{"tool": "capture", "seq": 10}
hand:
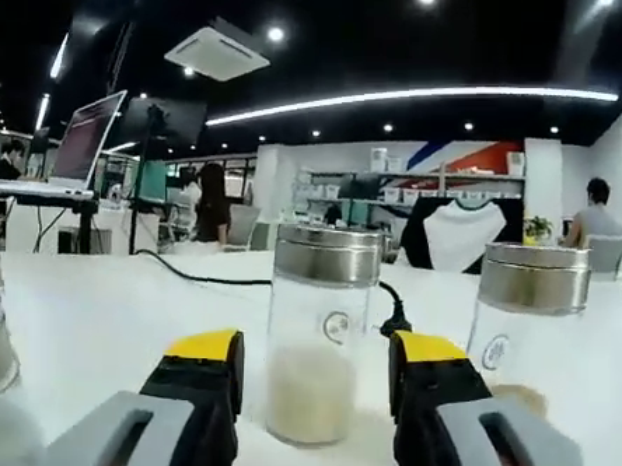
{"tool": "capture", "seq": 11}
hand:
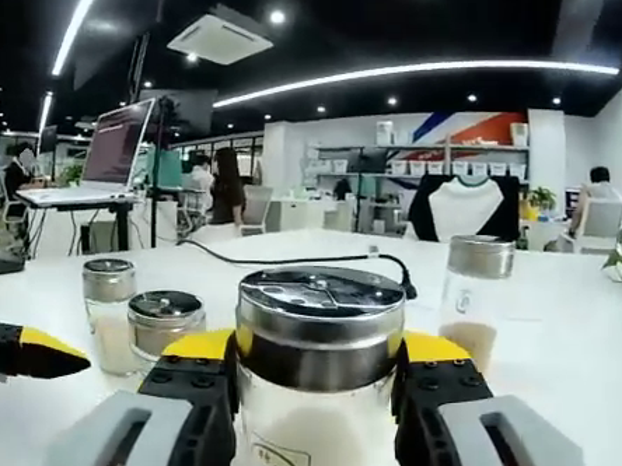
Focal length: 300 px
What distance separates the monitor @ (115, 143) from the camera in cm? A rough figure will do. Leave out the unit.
64
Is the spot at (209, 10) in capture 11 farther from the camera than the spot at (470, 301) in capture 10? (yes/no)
yes
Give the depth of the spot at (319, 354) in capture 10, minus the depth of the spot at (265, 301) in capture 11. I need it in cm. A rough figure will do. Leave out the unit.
4
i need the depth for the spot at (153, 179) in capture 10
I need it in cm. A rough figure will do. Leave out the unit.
165
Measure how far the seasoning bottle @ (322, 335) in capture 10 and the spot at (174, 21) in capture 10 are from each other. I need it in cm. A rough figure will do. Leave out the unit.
366
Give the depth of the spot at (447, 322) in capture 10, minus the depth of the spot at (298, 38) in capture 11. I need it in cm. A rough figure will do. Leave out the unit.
-285
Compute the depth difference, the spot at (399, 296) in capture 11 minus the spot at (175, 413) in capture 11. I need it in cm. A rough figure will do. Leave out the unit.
4
